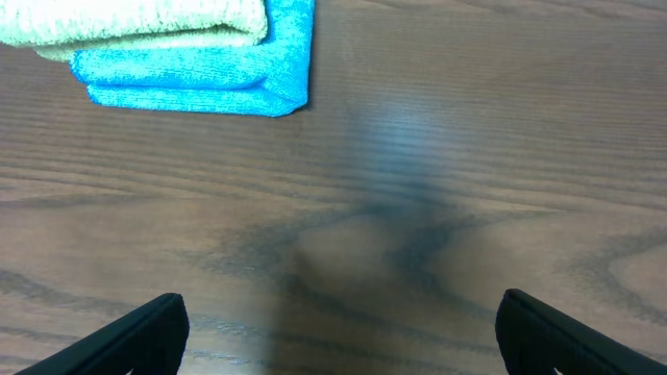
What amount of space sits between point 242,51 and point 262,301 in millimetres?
154

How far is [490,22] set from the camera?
278 millimetres

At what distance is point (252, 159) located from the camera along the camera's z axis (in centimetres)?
22.6

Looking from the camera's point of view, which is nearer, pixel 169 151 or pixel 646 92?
pixel 169 151

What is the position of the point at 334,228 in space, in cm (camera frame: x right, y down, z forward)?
(-0.1, 2.5, 20.7)

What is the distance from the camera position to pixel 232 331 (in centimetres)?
18.4

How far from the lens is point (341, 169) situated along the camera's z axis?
0.732 ft

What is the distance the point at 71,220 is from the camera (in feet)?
0.683

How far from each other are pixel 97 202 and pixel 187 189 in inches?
2.23

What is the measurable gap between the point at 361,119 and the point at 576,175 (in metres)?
0.148

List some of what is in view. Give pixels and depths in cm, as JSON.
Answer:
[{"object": "folded light green cloth", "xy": [136, 21], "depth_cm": 19.8}, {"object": "folded blue cloth", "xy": [208, 73], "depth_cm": 21.4}]

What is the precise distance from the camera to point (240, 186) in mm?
218

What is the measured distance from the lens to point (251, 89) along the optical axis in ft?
0.735

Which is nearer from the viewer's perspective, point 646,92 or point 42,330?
point 42,330

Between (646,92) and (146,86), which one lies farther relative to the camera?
(646,92)

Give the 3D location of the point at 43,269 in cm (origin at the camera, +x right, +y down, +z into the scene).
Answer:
(-17.2, 4.8, 19.6)

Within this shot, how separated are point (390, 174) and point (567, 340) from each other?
6.31 inches

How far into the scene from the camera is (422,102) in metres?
0.245
